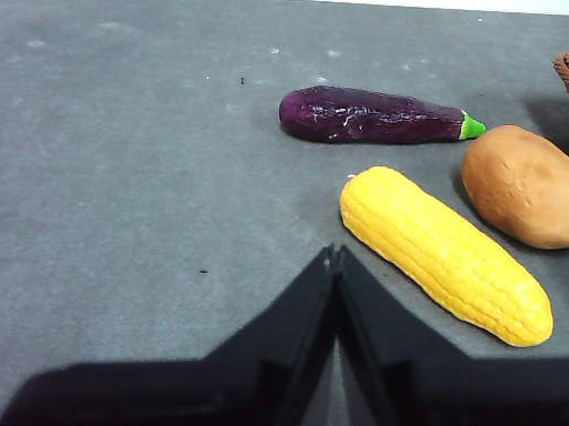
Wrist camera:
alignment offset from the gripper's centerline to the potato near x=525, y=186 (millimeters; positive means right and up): [110, -45]
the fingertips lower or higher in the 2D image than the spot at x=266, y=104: lower
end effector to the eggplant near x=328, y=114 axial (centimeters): 25.5
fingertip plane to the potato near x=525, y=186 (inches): 6.0
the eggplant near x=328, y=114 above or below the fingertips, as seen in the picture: above
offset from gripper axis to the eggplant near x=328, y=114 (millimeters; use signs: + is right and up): [-5, -29]
